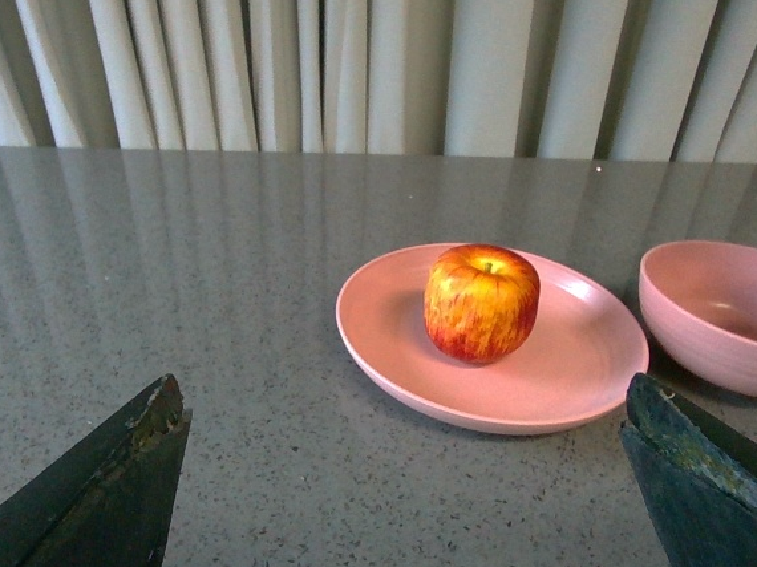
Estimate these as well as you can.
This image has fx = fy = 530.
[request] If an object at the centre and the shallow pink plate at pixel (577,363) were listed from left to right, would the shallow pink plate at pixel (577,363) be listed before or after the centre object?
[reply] after
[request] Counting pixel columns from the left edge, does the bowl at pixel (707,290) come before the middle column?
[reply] no
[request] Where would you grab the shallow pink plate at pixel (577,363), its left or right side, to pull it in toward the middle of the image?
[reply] left
